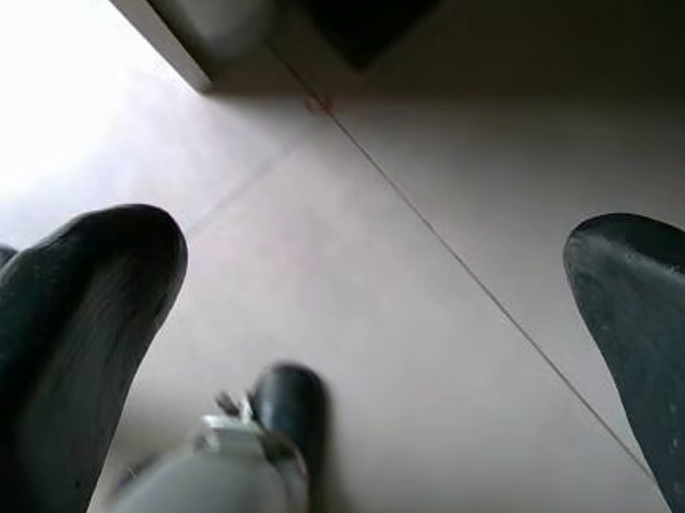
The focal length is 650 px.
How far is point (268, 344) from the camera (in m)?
0.643
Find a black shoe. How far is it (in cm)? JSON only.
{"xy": [290, 395], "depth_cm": 61.2}
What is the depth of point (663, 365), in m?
0.078
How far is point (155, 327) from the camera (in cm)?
9.9
